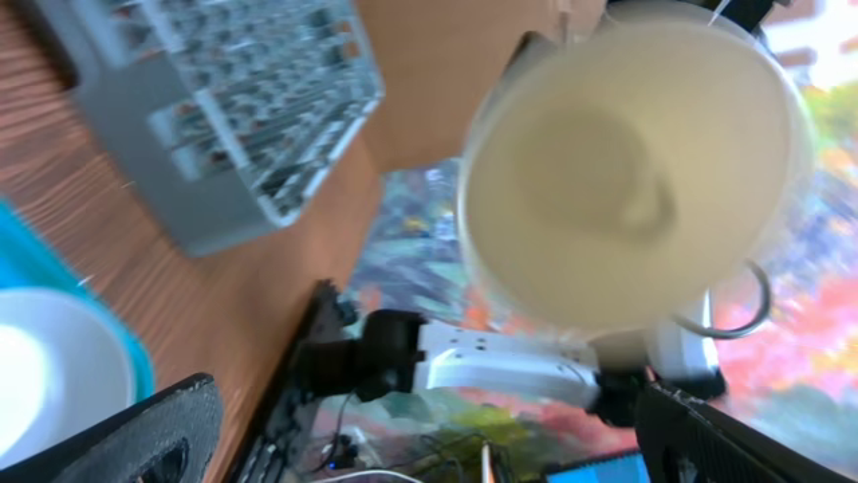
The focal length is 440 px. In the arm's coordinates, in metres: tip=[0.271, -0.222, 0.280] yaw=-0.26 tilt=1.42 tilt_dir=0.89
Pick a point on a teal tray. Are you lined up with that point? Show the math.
Teal tray: pixel (34, 267)
Where the gripper would land if lowered straight down: left of the image
Error right in the image ≈ 0.035 m
Error up in the image ≈ 0.128 m
Image right, in the arm's axes = (cos(yaw), sin(yaw)) = (cos(-0.26), sin(-0.26)) = (0.966, -0.257)
Image up, in the arm's axes = (-sin(yaw), cos(yaw)) = (0.257, 0.966)
Move = error right × image right + error up × image up = 0.035 × (0.966, -0.257) + 0.128 × (0.257, 0.966) = (0.067, 0.115) m
Goal = tip + move = (0.271, -0.222) + (0.067, 0.115) = (0.338, -0.107) m
Distance to move = √(0.067² + 0.115²) = 0.133 m
Lined up (within 0.02 m)? 0.133 ≥ 0.02, so no
